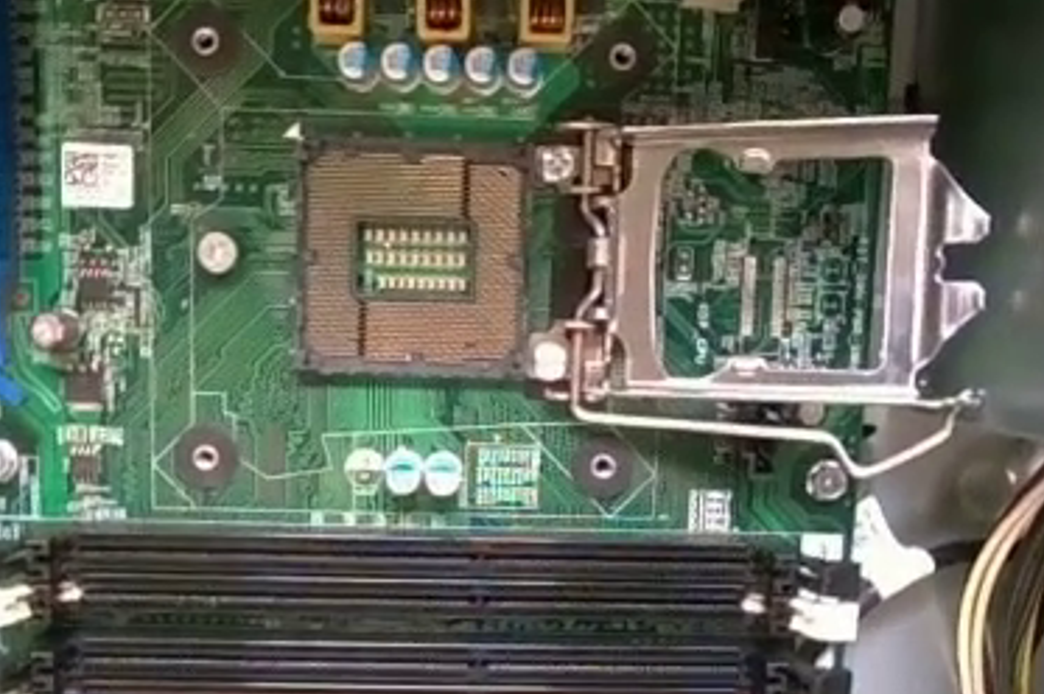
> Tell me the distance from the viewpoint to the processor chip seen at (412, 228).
203mm, roughly.
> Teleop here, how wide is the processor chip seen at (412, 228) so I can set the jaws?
Maybe 40mm.
